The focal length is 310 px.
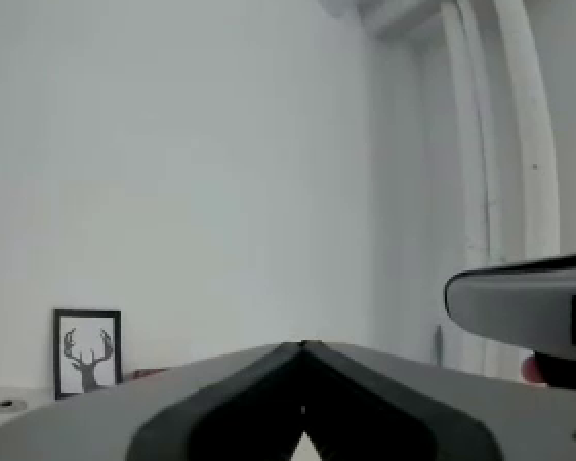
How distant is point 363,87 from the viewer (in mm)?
1020

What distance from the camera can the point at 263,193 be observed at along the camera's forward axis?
0.837 metres

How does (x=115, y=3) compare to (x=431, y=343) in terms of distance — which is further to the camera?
(x=431, y=343)

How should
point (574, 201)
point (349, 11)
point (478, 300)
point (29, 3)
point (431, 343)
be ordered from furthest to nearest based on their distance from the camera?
point (431, 343) > point (349, 11) > point (574, 201) > point (29, 3) > point (478, 300)

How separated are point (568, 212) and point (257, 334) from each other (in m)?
0.972

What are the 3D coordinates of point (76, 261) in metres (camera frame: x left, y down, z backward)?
(0.476, 0.082, -0.627)

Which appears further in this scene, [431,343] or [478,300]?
[431,343]

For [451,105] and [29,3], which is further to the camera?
[451,105]

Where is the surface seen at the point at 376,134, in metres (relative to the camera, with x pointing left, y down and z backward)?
(-0.316, -0.340, -1.036)

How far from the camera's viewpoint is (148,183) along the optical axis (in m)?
0.701

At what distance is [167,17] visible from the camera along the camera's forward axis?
703 mm

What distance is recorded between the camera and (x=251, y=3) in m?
0.819

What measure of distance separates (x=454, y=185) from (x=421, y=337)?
1.942 feet

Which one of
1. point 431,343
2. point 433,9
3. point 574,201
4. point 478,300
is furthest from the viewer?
point 431,343

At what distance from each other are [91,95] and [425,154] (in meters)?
1.171

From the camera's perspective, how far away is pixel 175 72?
0.722 m

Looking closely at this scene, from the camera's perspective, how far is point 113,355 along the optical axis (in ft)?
2.086

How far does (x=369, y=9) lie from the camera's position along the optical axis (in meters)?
0.982

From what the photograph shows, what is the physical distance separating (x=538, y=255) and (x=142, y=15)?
1.205 metres

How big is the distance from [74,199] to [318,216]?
25.59 inches

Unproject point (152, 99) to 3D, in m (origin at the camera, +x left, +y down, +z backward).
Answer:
(0.347, -0.326, -0.698)

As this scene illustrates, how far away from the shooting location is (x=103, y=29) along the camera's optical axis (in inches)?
24.75

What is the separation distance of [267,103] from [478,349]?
0.935m
